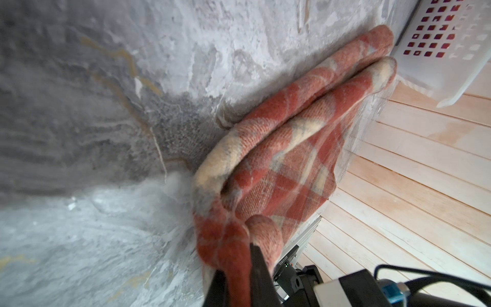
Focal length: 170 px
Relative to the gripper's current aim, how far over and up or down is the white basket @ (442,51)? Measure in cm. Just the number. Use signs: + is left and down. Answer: [-28.3, -10.3]
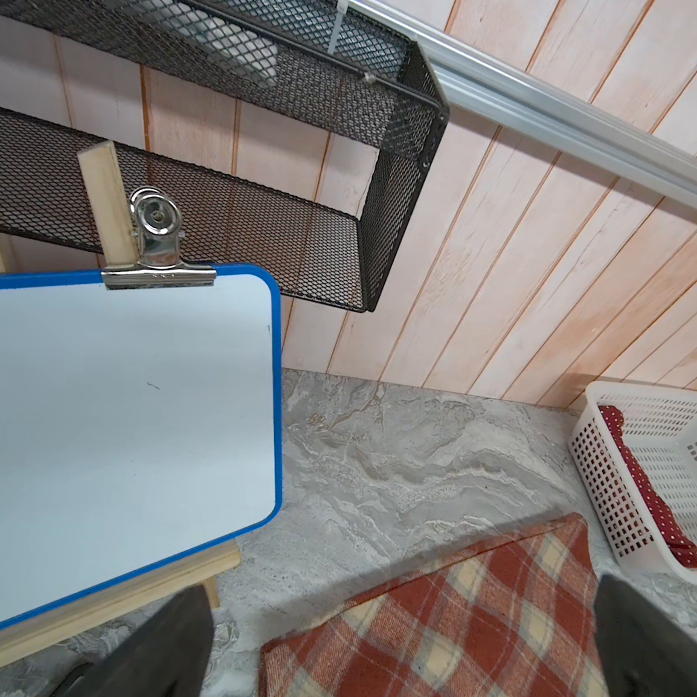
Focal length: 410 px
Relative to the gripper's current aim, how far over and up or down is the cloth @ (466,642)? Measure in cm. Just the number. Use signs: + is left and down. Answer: [-6.5, +31.9]
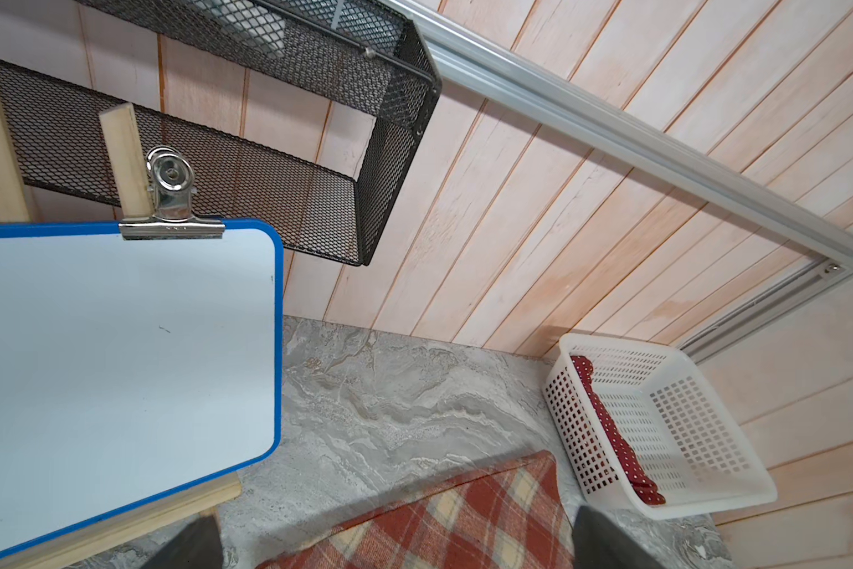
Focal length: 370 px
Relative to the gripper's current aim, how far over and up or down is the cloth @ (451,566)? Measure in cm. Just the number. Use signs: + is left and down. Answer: [-6.1, +32.1]
